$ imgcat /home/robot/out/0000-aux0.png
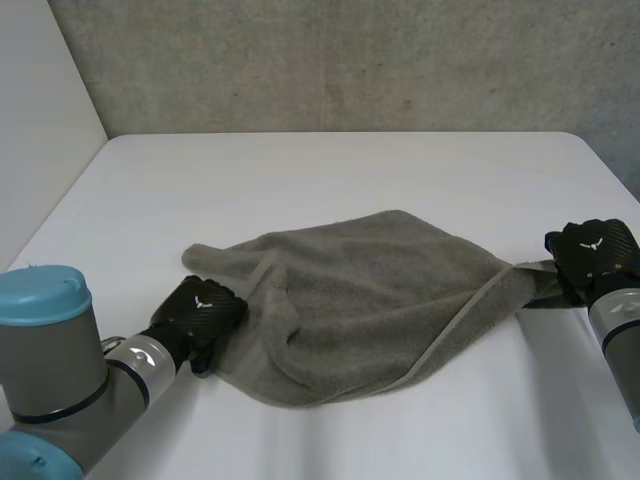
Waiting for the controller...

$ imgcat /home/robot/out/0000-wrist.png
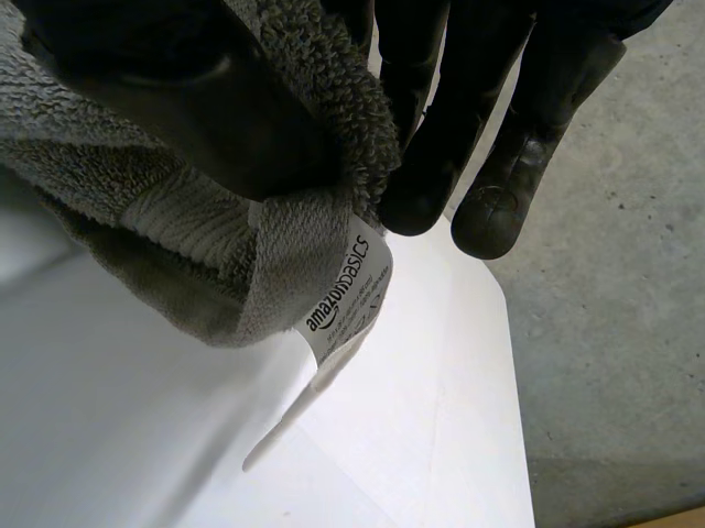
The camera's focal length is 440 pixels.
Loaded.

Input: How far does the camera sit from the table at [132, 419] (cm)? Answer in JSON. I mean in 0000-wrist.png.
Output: {"answer_cm": 15.0}
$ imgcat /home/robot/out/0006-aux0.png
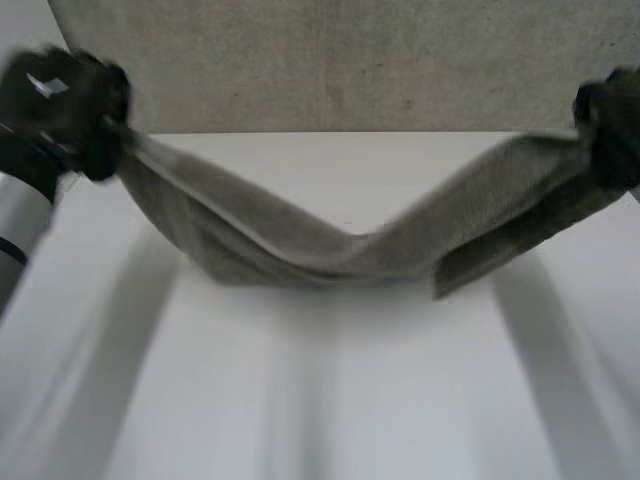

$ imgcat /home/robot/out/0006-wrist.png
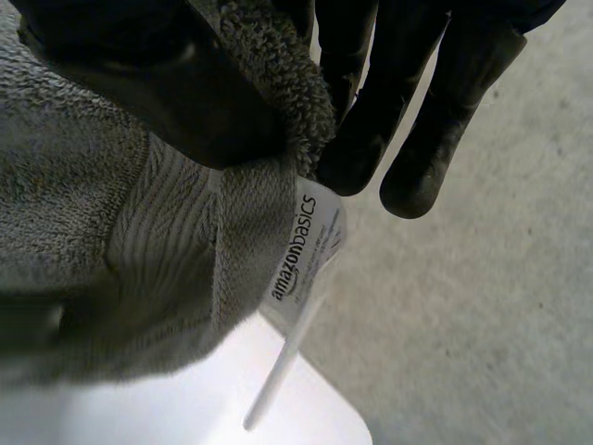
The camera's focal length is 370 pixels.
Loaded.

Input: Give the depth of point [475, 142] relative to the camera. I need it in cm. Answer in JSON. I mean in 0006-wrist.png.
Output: {"answer_cm": 63.7}
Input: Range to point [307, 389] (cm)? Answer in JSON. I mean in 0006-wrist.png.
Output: {"answer_cm": 63.6}
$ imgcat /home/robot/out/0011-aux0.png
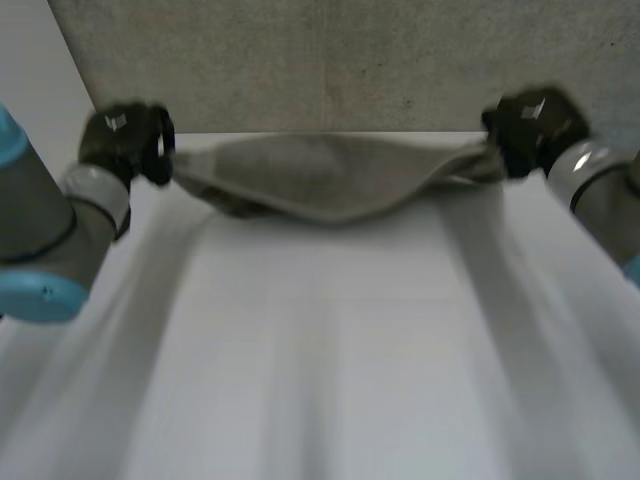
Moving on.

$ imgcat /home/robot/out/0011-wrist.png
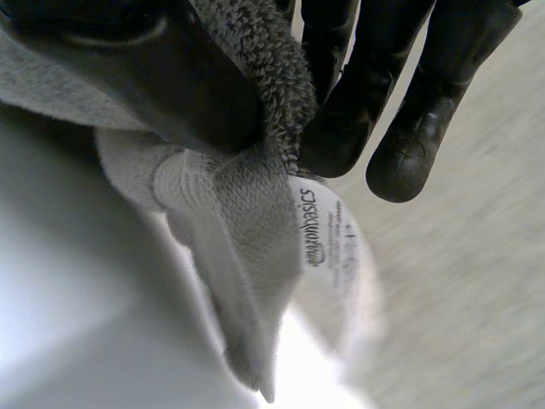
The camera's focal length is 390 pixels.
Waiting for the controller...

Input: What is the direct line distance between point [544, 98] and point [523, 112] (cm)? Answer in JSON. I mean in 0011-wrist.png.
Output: {"answer_cm": 2.8}
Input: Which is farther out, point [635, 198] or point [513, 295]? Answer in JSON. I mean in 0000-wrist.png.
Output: {"answer": "point [513, 295]"}
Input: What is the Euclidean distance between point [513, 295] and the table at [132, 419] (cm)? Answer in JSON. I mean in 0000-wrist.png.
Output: {"answer_cm": 67.7}
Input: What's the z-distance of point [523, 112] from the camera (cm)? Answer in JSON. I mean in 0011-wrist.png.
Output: {"answer_cm": 50.2}
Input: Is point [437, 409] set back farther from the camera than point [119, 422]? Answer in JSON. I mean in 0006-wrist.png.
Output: {"answer": true}
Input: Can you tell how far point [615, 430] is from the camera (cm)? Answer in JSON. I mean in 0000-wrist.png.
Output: {"answer_cm": 77.6}
